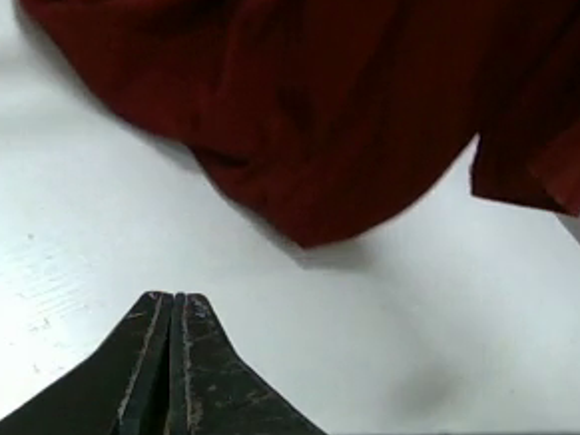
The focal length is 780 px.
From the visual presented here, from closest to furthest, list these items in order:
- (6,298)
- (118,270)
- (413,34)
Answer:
(6,298)
(118,270)
(413,34)

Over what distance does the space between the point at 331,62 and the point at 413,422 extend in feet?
0.753

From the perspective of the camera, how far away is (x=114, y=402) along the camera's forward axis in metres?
0.088

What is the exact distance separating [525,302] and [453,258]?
0.235 feet

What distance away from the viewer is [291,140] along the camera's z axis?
0.525 metres

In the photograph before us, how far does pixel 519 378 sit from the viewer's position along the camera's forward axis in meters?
0.575

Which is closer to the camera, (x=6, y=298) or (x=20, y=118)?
(x=6, y=298)

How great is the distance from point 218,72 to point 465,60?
0.166 meters

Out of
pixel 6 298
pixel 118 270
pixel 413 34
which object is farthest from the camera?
pixel 413 34

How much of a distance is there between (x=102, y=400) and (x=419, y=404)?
0.438m

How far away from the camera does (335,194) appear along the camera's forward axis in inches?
20.12

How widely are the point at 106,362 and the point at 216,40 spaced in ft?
1.512

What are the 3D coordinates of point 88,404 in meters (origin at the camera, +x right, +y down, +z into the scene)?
(-0.023, 0.021, 0.087)

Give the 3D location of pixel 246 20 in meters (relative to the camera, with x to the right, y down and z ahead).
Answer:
(-0.030, -0.129, 0.513)

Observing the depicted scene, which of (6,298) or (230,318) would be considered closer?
(6,298)

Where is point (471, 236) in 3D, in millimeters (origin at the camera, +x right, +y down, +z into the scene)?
(144, 15, 650)

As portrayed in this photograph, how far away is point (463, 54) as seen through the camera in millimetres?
460

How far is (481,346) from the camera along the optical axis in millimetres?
572

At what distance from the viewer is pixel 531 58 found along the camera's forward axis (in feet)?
1.481

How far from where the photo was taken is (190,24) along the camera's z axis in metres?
0.534

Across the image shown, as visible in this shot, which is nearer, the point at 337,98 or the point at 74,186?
the point at 74,186

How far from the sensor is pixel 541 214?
735mm

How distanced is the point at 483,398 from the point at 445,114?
0.197 meters
